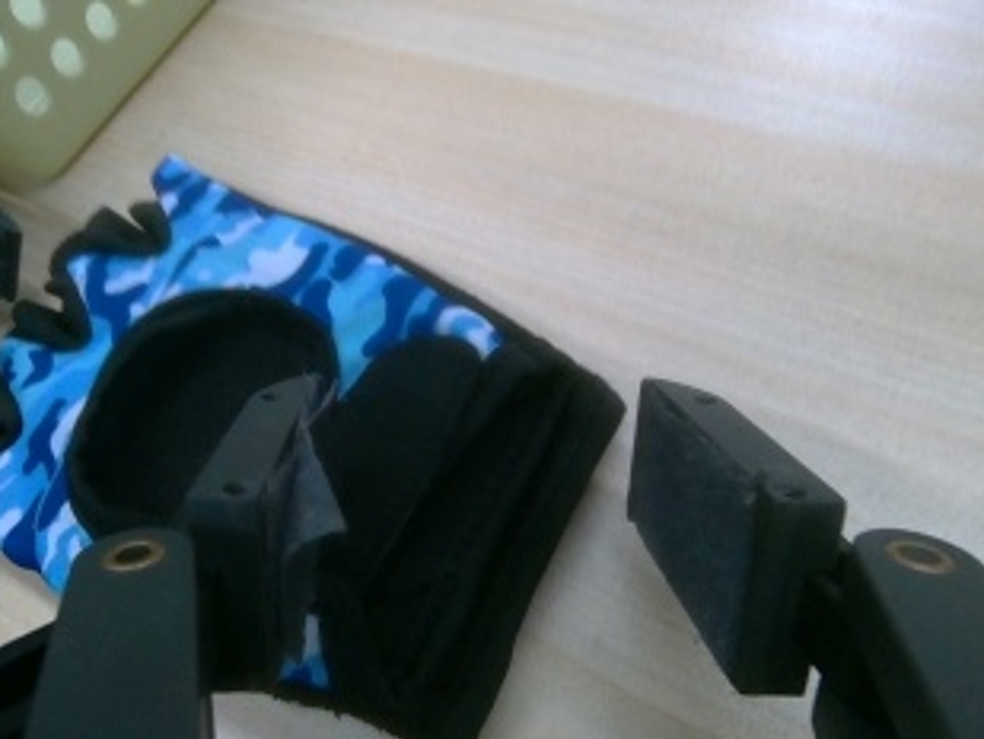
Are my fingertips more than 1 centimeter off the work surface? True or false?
True.
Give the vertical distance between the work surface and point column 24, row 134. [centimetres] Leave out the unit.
1.7
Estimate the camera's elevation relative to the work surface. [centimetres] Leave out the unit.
12.5
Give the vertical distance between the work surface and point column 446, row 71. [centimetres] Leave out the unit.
0.0
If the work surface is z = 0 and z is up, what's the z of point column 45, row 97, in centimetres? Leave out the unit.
2.0
